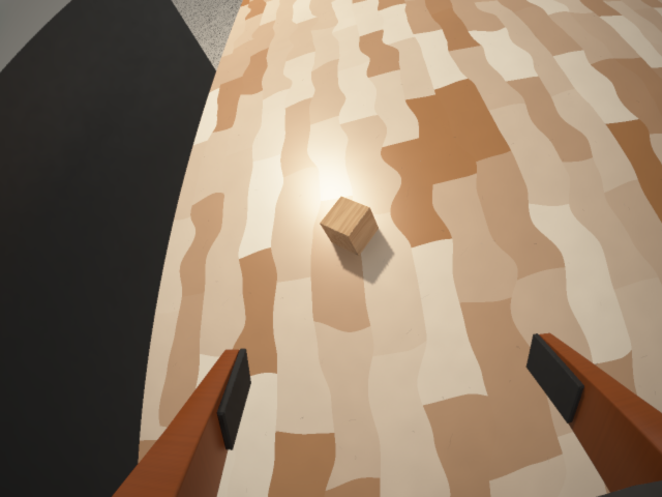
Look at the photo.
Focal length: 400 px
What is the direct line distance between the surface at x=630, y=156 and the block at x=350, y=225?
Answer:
0.249 metres
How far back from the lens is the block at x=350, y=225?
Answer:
0.293 metres
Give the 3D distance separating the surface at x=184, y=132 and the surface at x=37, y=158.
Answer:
0.522 metres
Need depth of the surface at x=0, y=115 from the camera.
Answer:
0.465 metres
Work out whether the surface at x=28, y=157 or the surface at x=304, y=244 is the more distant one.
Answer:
the surface at x=28, y=157
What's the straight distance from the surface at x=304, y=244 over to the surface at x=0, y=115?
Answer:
0.564 metres
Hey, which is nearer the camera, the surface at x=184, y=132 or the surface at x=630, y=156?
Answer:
the surface at x=630, y=156
